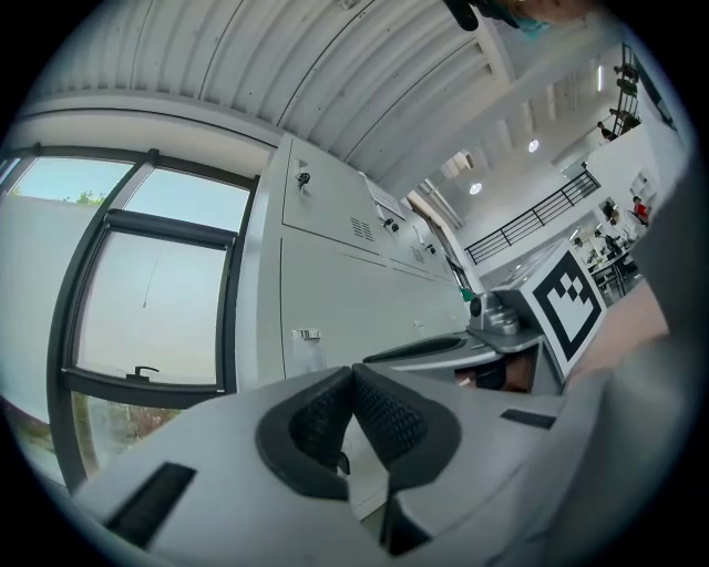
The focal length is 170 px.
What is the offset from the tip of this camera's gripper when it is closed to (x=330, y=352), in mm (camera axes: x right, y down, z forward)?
(-39, 46, 109)

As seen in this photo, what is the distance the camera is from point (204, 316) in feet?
2.072

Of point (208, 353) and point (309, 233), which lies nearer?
point (309, 233)

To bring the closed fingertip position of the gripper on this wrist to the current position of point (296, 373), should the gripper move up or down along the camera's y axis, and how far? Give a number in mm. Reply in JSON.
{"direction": "down", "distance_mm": 57}

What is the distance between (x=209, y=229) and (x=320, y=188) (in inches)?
33.29

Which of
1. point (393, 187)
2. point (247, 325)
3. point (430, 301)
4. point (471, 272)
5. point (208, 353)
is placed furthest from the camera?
point (471, 272)

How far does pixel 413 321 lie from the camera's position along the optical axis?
0.383 m

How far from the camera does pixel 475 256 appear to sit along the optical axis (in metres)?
5.696

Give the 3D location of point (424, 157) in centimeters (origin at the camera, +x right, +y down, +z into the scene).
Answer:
(69.9, -120.0, 134.7)

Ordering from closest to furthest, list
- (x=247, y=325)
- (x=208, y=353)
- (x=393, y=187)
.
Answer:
1. (x=247, y=325)
2. (x=208, y=353)
3. (x=393, y=187)

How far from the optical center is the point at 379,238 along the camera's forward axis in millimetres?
459

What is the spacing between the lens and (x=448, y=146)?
1.209m

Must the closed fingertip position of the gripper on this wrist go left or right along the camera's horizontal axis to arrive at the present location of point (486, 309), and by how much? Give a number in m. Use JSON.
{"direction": "right", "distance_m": 0.106}

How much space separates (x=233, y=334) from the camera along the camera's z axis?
653mm

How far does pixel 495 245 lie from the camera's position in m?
5.139

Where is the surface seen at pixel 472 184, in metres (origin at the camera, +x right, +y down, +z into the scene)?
(4.337, -3.502, 4.836)

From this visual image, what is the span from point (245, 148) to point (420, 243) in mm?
1381

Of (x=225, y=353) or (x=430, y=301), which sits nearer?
(x=430, y=301)

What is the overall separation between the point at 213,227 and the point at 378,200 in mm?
953

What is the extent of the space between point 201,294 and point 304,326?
0.817 m

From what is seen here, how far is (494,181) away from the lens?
4.649 metres

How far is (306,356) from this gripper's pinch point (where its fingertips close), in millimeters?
117

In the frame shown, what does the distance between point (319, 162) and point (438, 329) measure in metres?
0.630

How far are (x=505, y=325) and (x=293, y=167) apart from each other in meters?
0.487

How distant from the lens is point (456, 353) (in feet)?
0.325

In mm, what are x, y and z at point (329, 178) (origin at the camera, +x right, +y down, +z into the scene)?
(-69, -299, 445)

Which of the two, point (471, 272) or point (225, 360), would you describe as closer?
point (225, 360)
